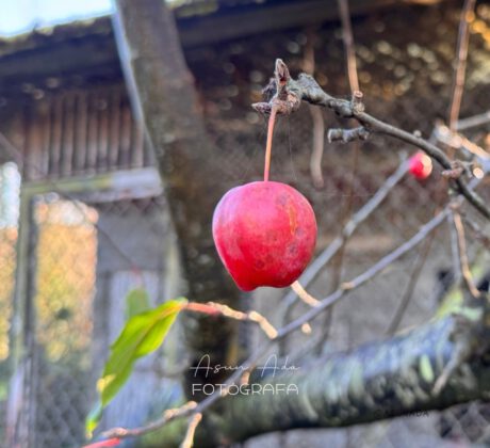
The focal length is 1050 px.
viewer distance to the thin twig located at (289, 330) (mm)	486
the hanging apple located at (264, 229)/the green leaf located at (132, 350) closer to camera	hanging apple
the point at (297, 204) compared to the point at (411, 317), nearer	point at (297, 204)
the point at (265, 372) or the apple stem located at (270, 142) farther away	point at (265, 372)
